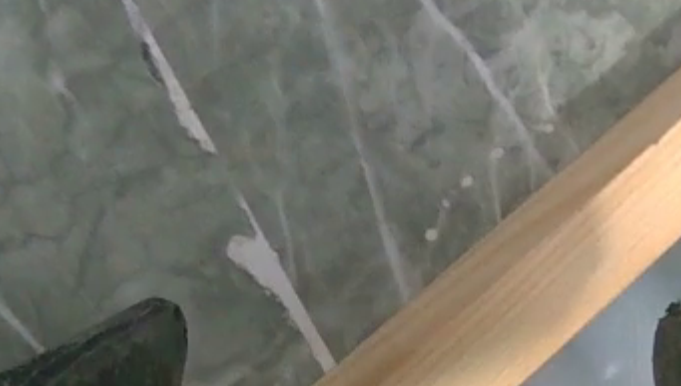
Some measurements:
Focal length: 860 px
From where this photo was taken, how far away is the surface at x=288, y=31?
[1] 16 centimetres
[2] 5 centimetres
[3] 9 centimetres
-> [1]
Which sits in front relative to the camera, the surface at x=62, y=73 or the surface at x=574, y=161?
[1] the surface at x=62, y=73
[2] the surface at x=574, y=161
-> [1]
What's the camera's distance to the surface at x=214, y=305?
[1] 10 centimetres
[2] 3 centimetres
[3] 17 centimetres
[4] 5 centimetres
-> [3]
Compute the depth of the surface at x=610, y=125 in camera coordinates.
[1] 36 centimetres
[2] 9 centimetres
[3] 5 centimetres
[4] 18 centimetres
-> [4]
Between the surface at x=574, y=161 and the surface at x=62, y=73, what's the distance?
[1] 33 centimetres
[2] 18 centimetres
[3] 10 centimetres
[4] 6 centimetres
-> [3]
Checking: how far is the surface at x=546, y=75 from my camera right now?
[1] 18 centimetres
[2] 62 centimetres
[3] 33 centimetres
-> [1]
